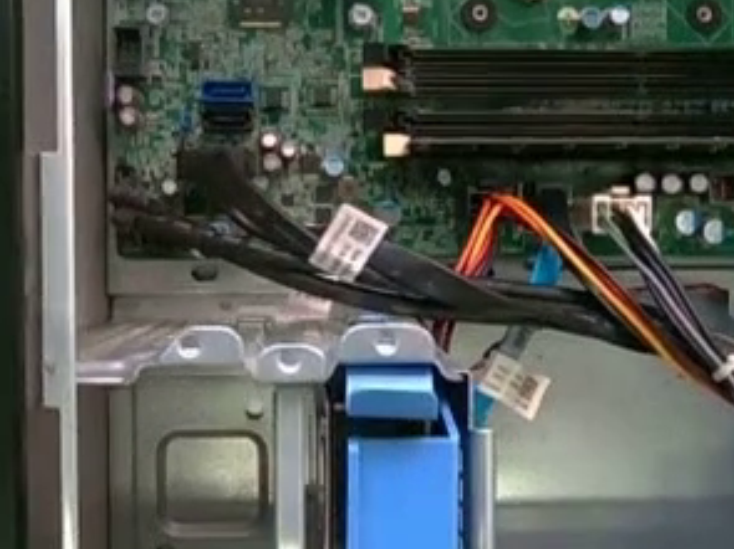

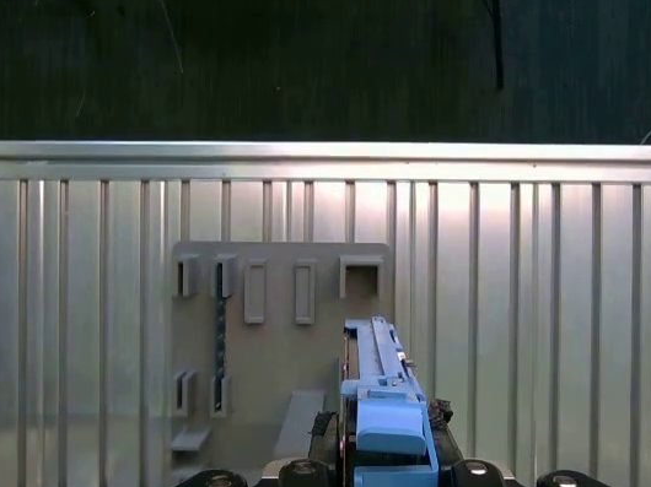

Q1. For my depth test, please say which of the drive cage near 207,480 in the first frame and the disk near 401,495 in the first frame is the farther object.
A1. drive cage

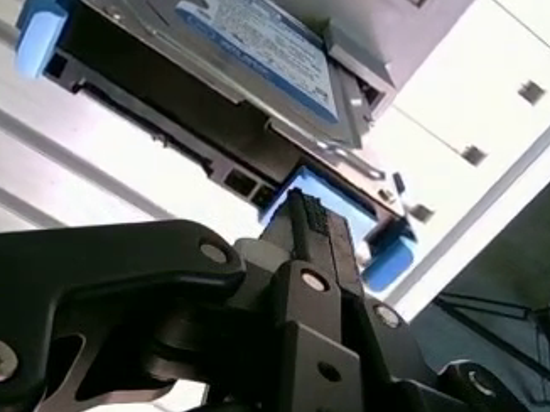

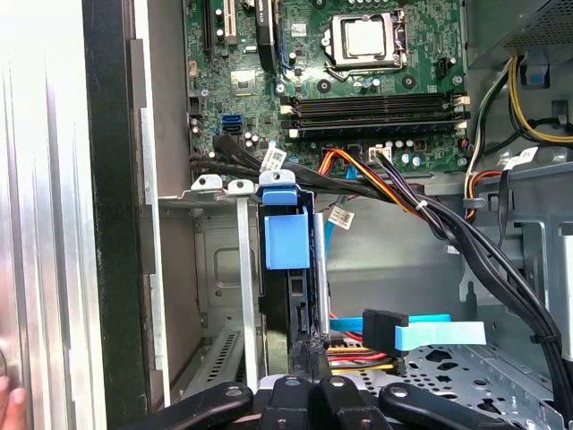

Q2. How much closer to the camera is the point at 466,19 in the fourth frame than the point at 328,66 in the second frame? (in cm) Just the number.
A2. 94.8

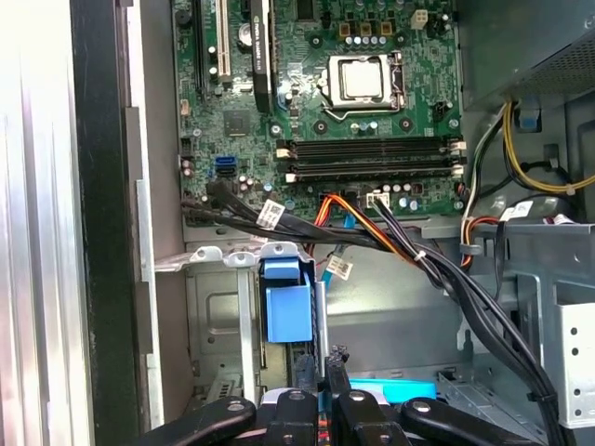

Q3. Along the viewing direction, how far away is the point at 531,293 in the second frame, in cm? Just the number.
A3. 45.9

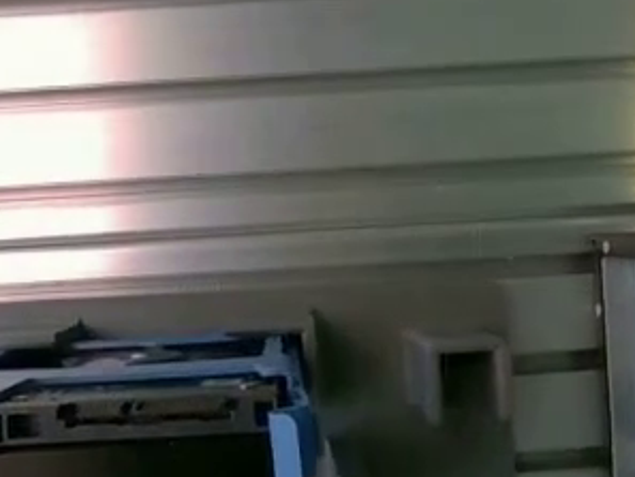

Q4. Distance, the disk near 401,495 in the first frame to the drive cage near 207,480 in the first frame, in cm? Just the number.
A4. 16.6

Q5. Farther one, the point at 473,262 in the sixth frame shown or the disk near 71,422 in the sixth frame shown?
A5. point at 473,262 in the sixth frame shown

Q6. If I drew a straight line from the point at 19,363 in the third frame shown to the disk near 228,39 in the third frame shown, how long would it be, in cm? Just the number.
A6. 14.6

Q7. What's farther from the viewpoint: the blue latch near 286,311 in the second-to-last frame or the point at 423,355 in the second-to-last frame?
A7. point at 423,355 in the second-to-last frame

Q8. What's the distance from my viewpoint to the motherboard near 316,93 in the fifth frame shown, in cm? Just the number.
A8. 31.6

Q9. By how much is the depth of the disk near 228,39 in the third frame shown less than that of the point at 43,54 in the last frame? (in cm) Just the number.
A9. 13.8

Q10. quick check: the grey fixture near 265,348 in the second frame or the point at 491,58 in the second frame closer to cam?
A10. grey fixture near 265,348 in the second frame

